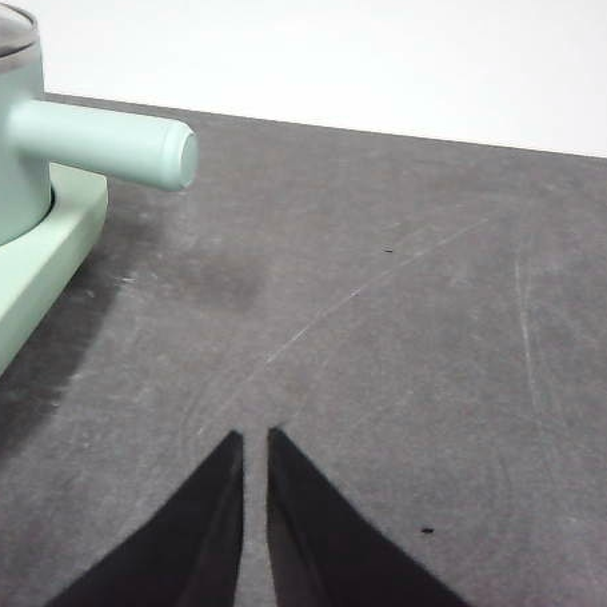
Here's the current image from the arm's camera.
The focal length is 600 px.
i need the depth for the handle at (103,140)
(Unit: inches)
10.7
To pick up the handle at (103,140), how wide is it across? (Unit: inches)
1.2
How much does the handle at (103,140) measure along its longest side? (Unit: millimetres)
87
